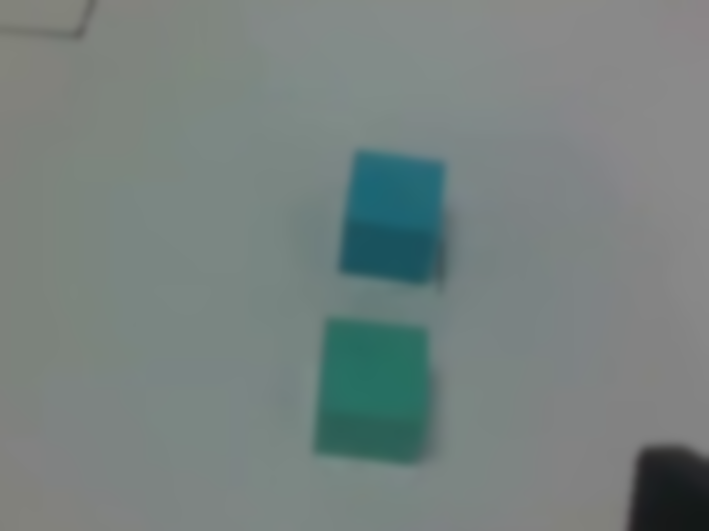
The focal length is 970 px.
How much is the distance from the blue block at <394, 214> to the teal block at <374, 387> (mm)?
85 millimetres
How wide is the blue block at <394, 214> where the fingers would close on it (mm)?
40 millimetres
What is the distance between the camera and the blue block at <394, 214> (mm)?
412 millimetres
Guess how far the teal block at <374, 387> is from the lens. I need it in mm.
361 millimetres
